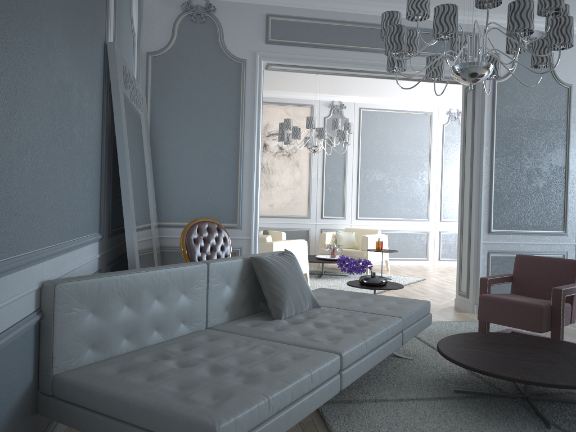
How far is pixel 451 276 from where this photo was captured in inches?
280

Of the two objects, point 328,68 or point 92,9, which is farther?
point 328,68

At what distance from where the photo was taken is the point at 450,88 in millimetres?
7381

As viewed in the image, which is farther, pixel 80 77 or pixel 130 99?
pixel 130 99

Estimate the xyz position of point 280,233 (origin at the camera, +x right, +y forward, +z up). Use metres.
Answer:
(-0.11, 7.33, -0.38)

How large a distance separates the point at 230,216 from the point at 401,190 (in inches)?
187

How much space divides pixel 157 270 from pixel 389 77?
3.37 meters

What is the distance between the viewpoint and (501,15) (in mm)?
4547

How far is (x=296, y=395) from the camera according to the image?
168 cm

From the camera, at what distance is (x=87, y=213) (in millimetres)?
2352

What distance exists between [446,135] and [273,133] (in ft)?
9.67

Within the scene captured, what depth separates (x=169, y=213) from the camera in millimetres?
4149

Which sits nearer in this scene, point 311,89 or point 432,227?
point 311,89

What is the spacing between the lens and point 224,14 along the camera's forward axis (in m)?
4.21

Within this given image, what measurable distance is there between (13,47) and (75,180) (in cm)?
80

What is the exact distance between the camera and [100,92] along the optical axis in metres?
2.56

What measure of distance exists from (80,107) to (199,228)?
73.0 inches

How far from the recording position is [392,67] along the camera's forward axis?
117 inches

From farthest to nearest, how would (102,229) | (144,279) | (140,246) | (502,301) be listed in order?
(502,301)
(140,246)
(102,229)
(144,279)

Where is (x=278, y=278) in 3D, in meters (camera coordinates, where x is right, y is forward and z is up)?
(-0.05, 2.61, -0.37)

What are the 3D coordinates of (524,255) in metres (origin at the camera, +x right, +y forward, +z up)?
(1.81, 3.81, -0.37)

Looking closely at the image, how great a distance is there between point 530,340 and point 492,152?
2.27m

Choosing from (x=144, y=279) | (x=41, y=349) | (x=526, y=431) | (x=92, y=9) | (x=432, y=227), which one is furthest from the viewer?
(x=432, y=227)
